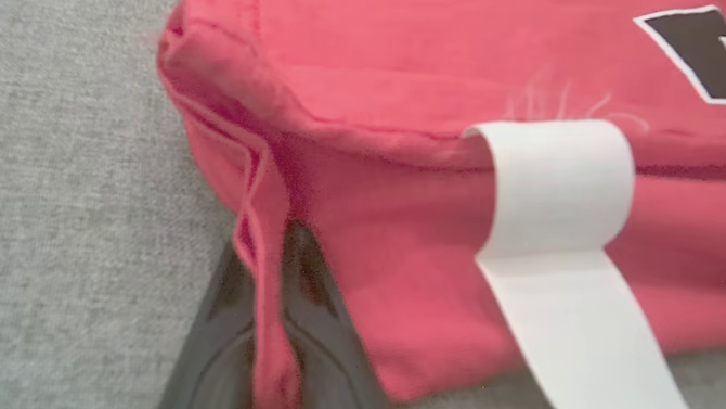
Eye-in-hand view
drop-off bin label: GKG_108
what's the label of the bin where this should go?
it should go in the bin labelled GKG_108.

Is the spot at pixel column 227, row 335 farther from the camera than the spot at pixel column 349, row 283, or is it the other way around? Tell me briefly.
Looks like the spot at pixel column 349, row 283.

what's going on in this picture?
dark gripper fingers are at the edge of a pinkish-red piece of cloth with a white strip hanging off it, all on a grey textured surface.

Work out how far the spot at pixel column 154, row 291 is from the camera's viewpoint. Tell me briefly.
3.3 inches, roughly.

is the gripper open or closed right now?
it looks closed, or nearly so, with its dark fingers pinching a fold of fabric.

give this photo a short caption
gripper holding pinkish-red fabric

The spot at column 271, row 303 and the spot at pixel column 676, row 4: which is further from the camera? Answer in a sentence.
The farther one is the spot at pixel column 676, row 4.

